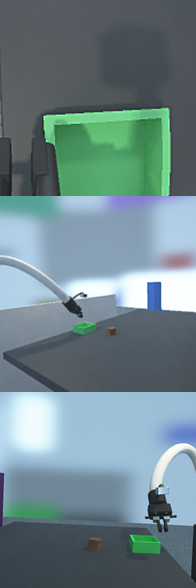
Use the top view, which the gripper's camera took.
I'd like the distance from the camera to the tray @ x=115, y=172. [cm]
18.4 cm
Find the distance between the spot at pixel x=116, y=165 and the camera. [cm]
18.5 cm
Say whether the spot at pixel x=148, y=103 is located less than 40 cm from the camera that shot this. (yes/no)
yes
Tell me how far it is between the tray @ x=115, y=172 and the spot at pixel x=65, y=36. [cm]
11.5 cm
